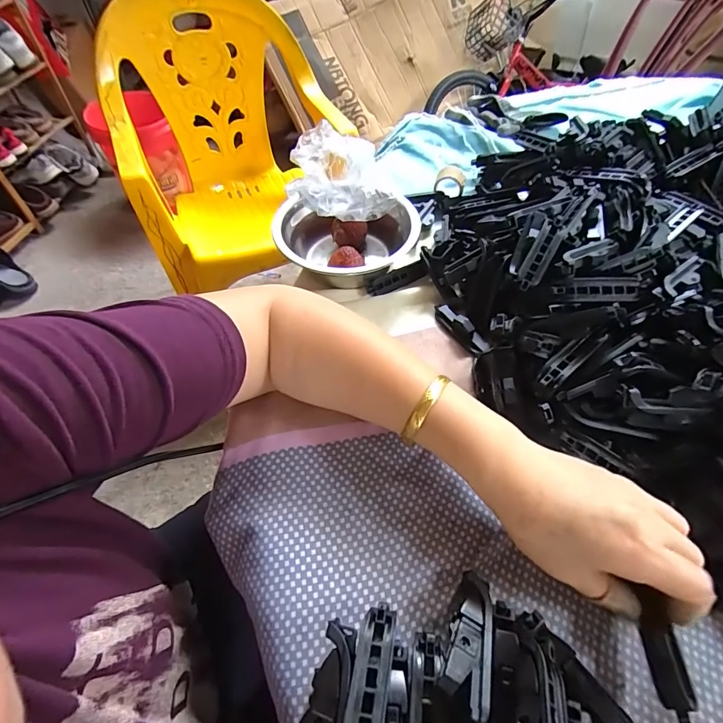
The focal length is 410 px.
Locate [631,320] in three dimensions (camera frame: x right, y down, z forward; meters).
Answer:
(0.209, -0.032, 0.307)

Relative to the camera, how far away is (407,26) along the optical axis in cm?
190.4

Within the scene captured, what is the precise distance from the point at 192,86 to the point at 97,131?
27.28 inches

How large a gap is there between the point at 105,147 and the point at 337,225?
5.954 feet

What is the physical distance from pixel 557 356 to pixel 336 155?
0.275 meters

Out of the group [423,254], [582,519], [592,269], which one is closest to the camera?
[582,519]

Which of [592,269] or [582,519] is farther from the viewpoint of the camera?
[592,269]

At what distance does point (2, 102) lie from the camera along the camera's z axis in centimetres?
175.2

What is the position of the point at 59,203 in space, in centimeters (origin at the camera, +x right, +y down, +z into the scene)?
(-144.0, -76.0, 195.9)

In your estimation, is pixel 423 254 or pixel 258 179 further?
pixel 258 179

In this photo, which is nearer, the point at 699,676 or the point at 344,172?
the point at 699,676

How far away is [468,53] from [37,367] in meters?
2.212

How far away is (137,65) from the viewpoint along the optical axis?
115.4cm

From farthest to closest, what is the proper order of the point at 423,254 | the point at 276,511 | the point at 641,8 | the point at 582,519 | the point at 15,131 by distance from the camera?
1. the point at 15,131
2. the point at 641,8
3. the point at 423,254
4. the point at 276,511
5. the point at 582,519

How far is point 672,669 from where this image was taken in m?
0.214

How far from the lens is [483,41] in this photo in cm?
173.5

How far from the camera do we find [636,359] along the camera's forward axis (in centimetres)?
26.8

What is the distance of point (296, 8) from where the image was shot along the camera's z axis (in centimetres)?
181.0

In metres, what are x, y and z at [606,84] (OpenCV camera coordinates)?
(0.413, -0.464, 0.650)

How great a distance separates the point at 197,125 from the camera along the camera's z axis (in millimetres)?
1222

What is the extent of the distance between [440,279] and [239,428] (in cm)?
21.8

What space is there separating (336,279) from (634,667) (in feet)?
1.123

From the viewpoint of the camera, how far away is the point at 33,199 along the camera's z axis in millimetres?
1781
